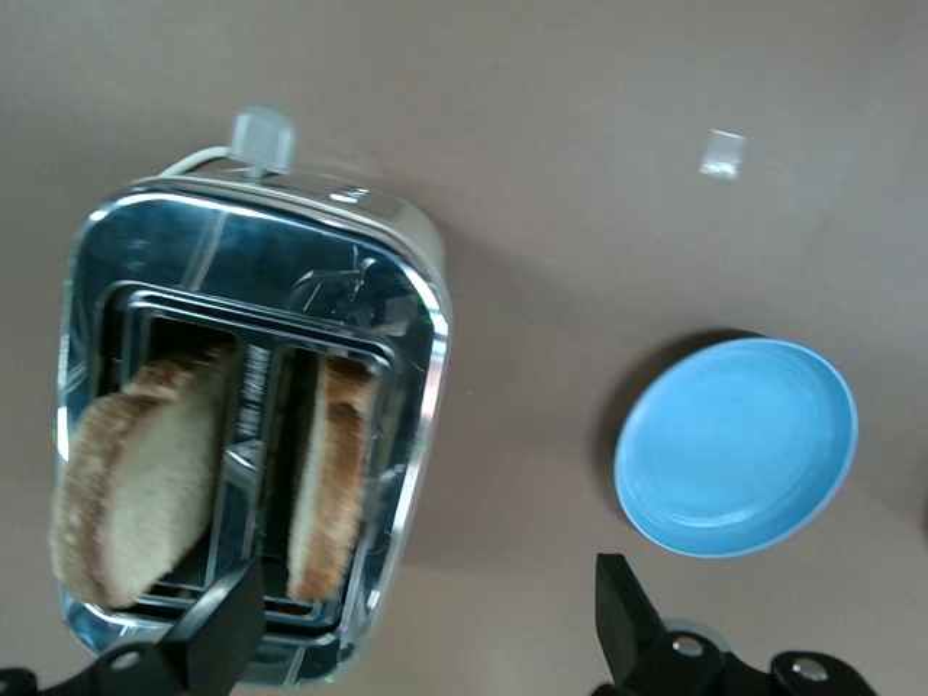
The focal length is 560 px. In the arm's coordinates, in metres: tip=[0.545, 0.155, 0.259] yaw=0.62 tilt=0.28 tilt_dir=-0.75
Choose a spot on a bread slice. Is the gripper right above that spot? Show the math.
Bread slice: pixel (331, 479)
Where the gripper would land: (432, 425)
Error right in the image ≈ -0.041 m
Error up in the image ≈ -0.005 m
Image right, in the arm's axes = (cos(yaw), sin(yaw)) = (cos(0.62), sin(0.62)) = (0.814, 0.581)
Image up, in the arm's axes = (-sin(yaw), cos(yaw)) = (-0.581, 0.814)
Move = error right × image right + error up × image up = -0.041 × (0.814, 0.581) + (-0.005) × (-0.581, 0.814) = (-0.030, -0.028) m
Goal = tip + move = (0.545, 0.155) + (-0.030, -0.028) = (0.515, 0.127) m
Distance to move = √((-0.030)² + (-0.028)²) = 0.041 m
Lined up (within 0.02 m)? 0.041 ≥ 0.02, so no
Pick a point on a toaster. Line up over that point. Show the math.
Toaster: pixel (247, 421)
Where the gripper would land: (432, 425)
Error right in the image ≈ -0.078 m
Error up in the image ≈ 0.009 m
Image right, in the arm's axes = (cos(yaw), sin(yaw)) = (cos(0.62), sin(0.62)) = (0.814, 0.581)
Image up, in the arm's axes = (-sin(yaw), cos(yaw)) = (-0.581, 0.814)
Move = error right × image right + error up × image up = -0.078 × (0.814, 0.581) + 0.009 × (-0.581, 0.814) = (-0.069, -0.038) m
Goal = tip + move = (0.545, 0.155) + (-0.069, -0.038) = (0.476, 0.117) m
Distance to move = √((-0.069)² + (-0.038)²) = 0.079 m
Lined up before moving (within 0.02 m)? 0.079 ≥ 0.02, so no
